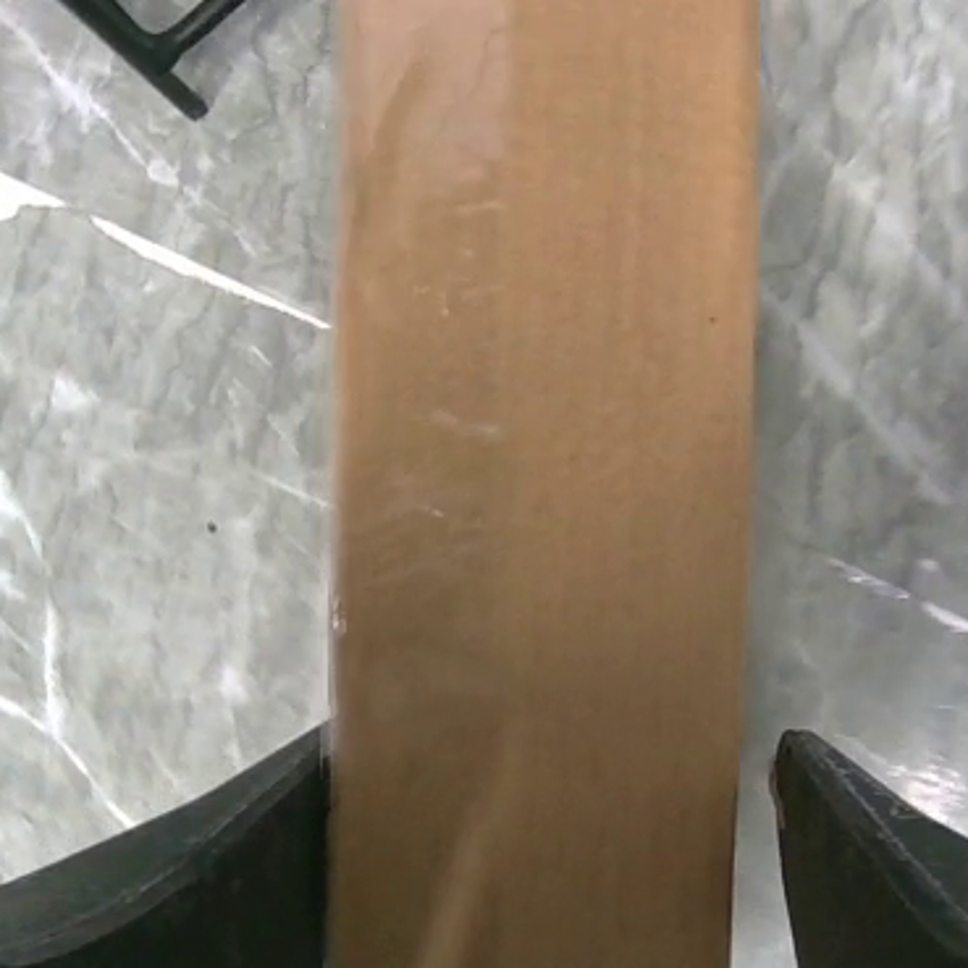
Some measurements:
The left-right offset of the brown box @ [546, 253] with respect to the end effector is 0.2 cm left.
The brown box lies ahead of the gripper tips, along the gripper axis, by 3.1 cm.
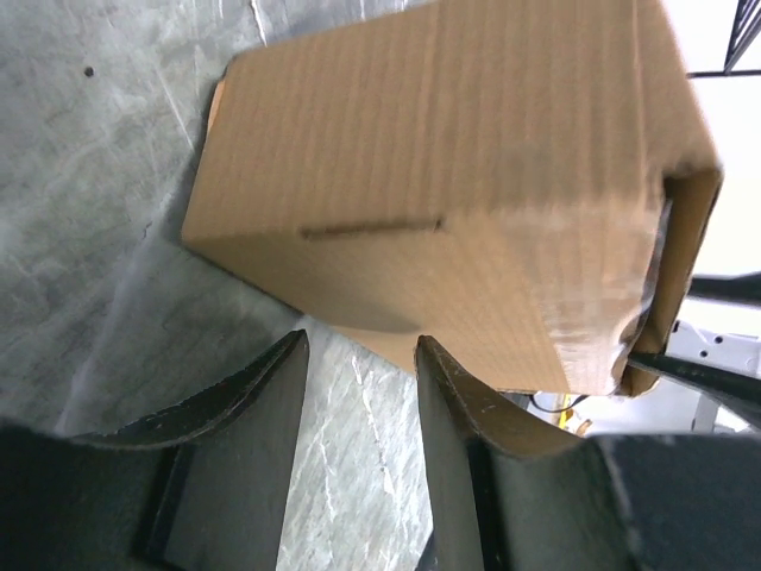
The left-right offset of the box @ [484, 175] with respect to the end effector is 2.4 cm right.
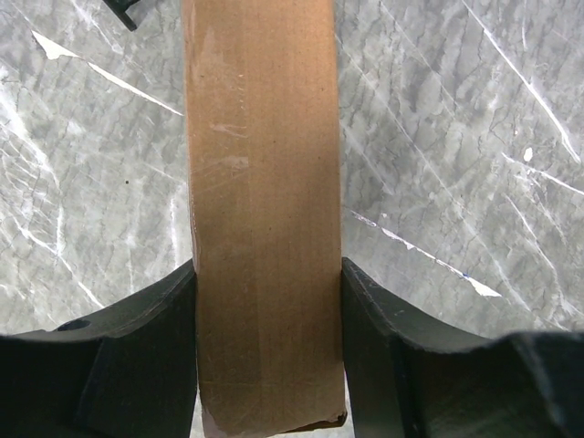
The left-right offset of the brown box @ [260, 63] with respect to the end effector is 0.5 cm left.
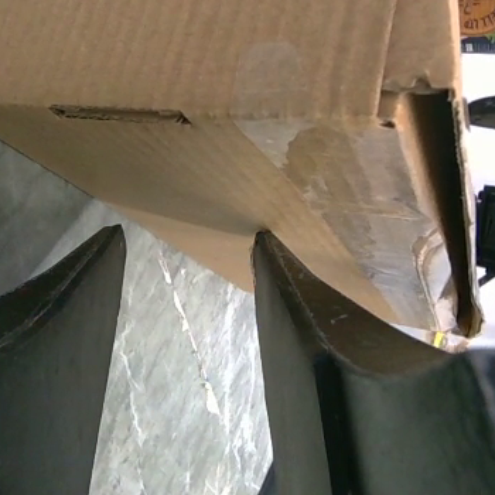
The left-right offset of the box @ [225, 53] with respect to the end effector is 0.9 cm right.
